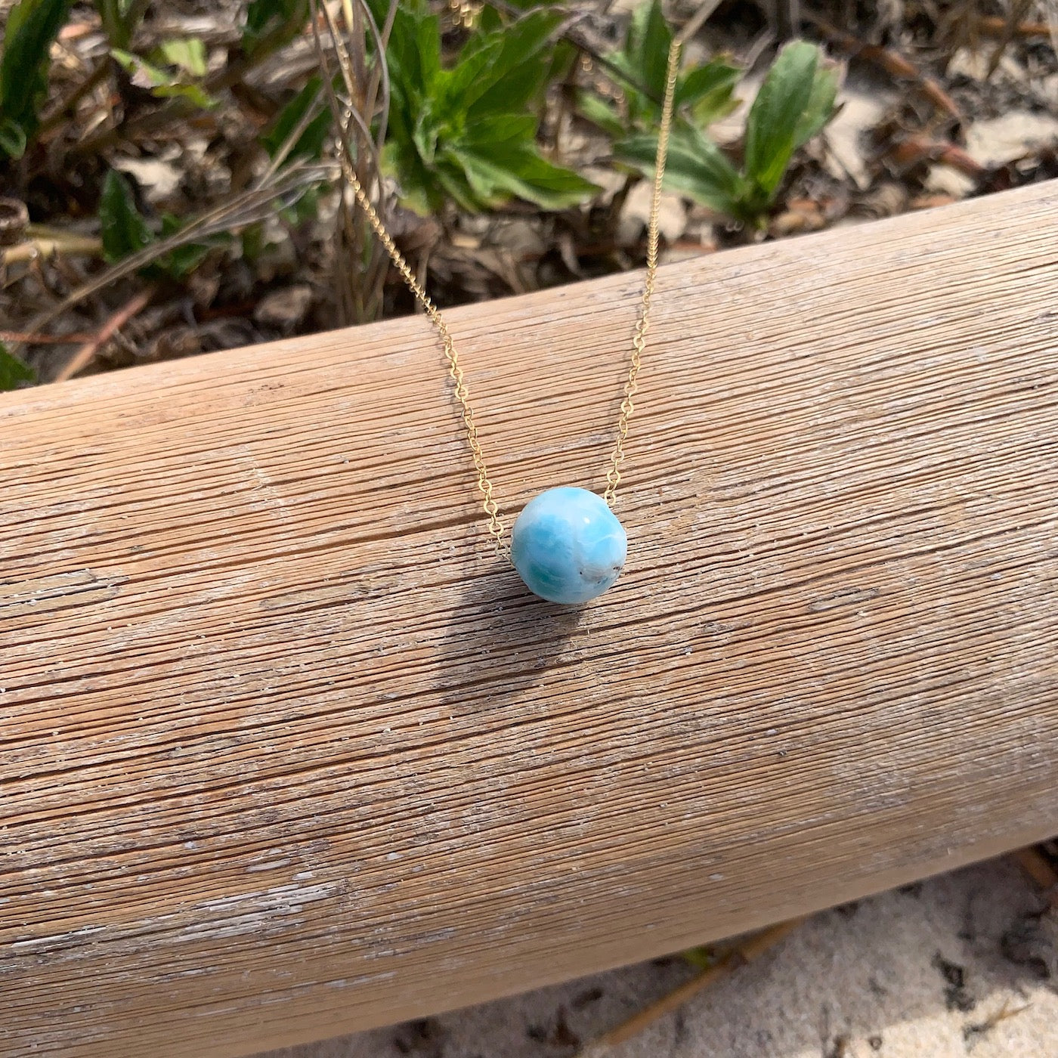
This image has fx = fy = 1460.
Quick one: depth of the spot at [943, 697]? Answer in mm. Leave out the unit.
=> 150
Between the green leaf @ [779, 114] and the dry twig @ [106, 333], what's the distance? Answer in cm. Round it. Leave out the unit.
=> 10
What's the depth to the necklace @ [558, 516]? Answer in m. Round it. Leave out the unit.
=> 0.14
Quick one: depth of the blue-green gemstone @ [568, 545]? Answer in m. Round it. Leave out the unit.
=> 0.14
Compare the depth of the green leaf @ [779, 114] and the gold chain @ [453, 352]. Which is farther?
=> green leaf
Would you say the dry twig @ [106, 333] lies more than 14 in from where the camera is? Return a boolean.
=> false
